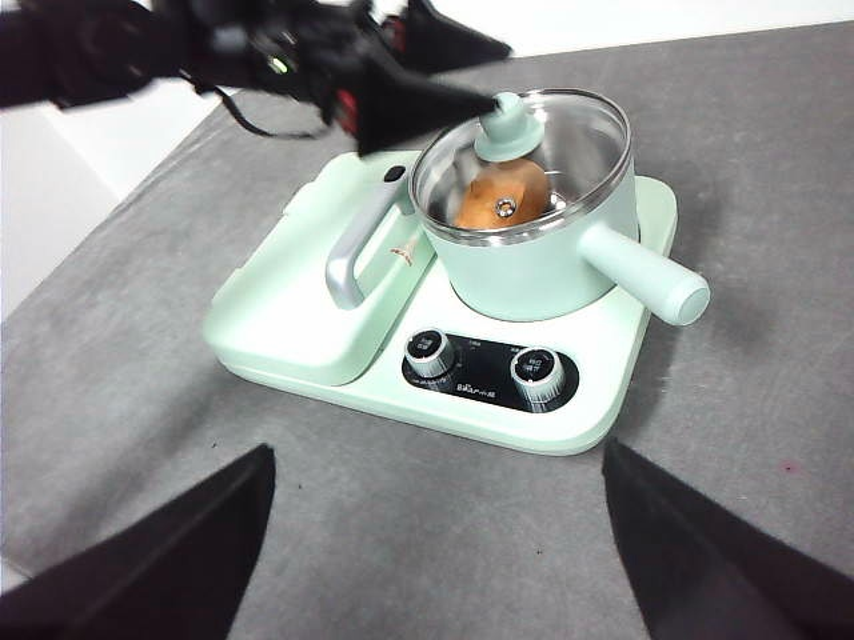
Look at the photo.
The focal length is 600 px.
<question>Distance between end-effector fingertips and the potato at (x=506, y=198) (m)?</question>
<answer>0.313 meters</answer>
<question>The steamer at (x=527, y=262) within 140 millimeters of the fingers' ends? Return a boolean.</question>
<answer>false</answer>
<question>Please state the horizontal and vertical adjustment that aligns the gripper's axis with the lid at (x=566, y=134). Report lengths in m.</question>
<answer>0.092 meters to the right, 0.039 meters up</answer>
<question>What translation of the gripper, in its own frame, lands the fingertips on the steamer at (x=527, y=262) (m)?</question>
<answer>0.058 meters to the right, 0.035 meters down, 0.273 meters forward</answer>
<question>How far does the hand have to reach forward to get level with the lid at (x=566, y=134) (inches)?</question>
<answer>13.6 inches</answer>
